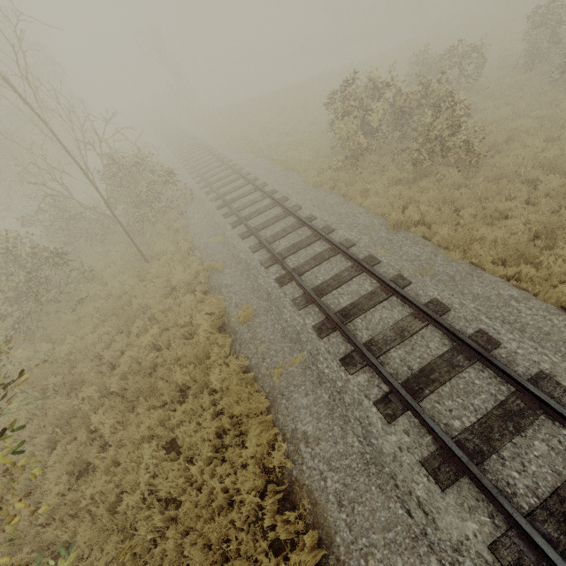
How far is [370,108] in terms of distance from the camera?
11.0 meters

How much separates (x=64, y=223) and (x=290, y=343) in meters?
12.2

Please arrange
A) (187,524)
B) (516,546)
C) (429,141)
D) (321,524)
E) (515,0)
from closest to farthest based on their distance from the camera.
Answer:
(516,546), (321,524), (187,524), (429,141), (515,0)

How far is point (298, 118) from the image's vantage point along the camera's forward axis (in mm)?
19516

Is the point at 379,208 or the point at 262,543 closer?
the point at 262,543

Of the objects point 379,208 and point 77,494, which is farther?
point 379,208

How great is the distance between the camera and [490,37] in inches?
787

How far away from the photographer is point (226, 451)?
559cm

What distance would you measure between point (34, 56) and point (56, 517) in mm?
30726

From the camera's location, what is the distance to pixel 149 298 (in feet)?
32.4

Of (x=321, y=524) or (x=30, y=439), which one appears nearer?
(x=321, y=524)

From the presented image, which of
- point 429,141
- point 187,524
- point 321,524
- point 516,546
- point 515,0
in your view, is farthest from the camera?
point 515,0

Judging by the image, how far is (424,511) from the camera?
385 cm

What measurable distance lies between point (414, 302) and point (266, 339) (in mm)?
3377

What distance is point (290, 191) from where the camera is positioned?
11719 mm

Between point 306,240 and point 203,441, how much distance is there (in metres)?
5.92

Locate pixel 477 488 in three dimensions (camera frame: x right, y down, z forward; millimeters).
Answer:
(2620, 2776, 3820)

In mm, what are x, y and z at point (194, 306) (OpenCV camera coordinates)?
(-2763, 728, 8797)

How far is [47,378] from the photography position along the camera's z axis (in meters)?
7.73

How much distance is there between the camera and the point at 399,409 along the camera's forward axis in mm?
4707

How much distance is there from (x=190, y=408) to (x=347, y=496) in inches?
155

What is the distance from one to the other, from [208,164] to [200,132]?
1016 centimetres

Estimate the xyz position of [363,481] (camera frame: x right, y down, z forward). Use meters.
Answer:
(1.23, 3.04, 4.34)
